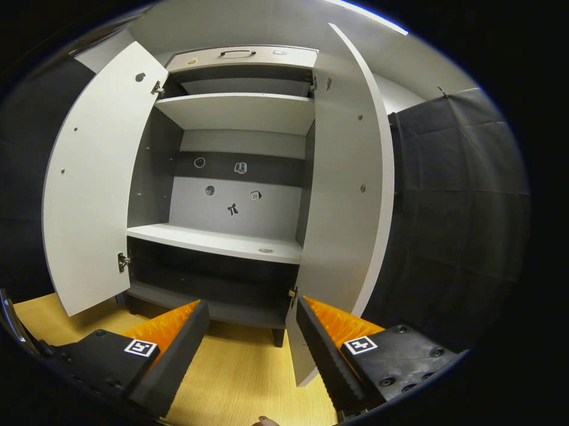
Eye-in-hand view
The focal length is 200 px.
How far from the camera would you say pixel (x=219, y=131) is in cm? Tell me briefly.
Pixel (x=219, y=131) is at a depth of 63.6 centimeters.

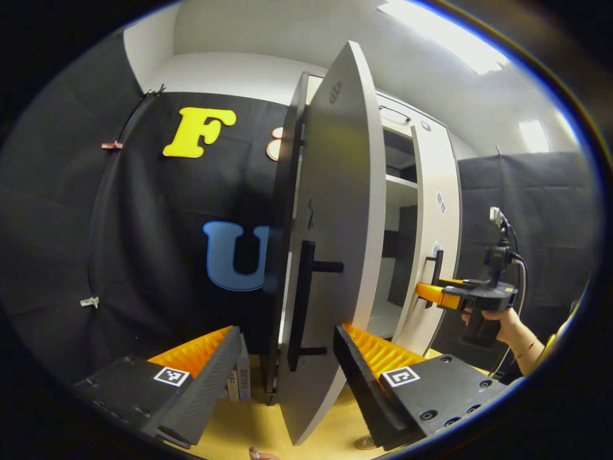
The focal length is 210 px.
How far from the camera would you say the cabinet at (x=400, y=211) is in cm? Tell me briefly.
The cabinet at (x=400, y=211) is at a depth of 78.5 centimeters.

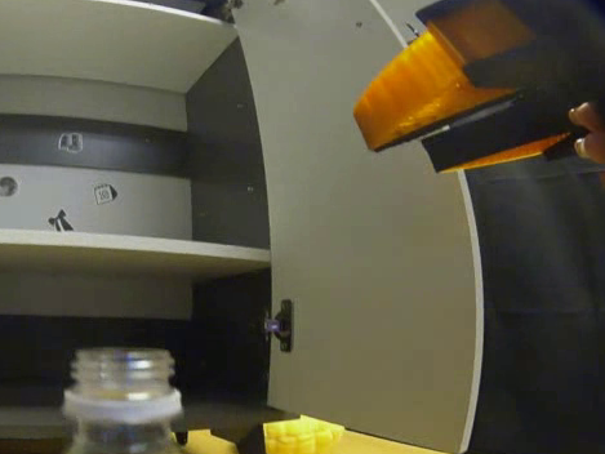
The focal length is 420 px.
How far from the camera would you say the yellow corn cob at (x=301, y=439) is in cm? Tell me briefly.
The yellow corn cob at (x=301, y=439) is at a depth of 57.6 centimeters.

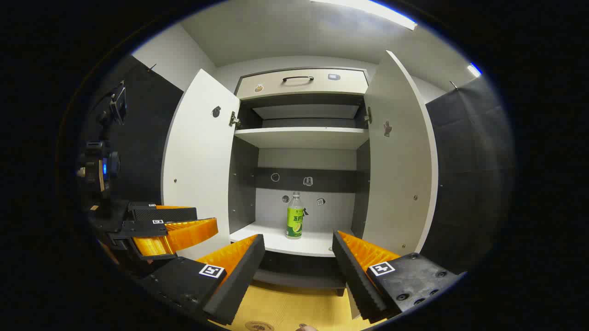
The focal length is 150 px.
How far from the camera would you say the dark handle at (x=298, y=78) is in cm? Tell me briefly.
The dark handle at (x=298, y=78) is at a depth of 46.0 centimeters.

